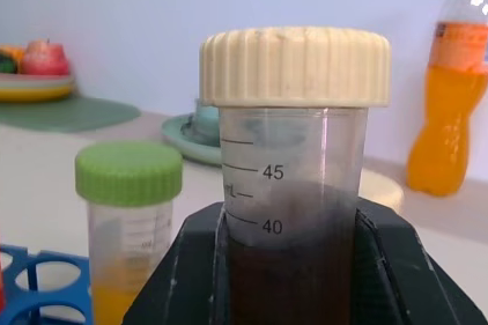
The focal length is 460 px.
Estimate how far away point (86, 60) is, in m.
0.78
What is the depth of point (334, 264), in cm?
8.2
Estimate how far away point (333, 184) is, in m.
0.08
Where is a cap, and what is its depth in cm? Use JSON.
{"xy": [273, 66], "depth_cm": 7.2}
